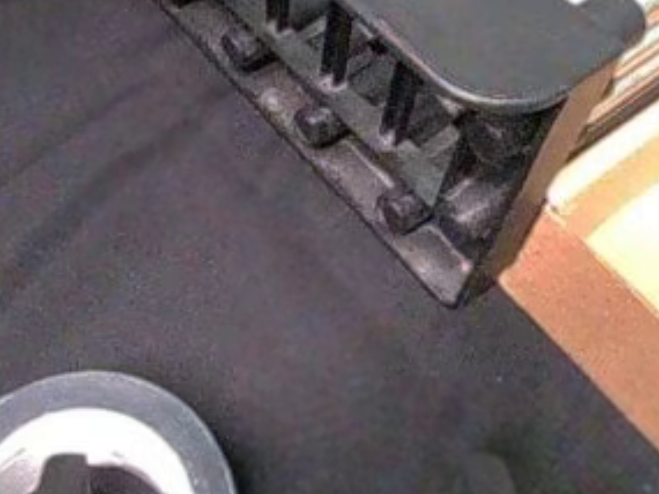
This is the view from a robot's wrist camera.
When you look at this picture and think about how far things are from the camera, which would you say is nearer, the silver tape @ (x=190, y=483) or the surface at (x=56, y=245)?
The silver tape @ (x=190, y=483).
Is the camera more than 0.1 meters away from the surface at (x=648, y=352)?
Yes.
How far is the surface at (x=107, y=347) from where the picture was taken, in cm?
~21 centimeters.
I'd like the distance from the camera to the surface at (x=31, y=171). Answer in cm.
~23 centimeters.
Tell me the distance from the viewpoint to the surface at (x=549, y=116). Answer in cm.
~16 centimeters.
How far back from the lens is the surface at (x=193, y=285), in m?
~0.22 meters.
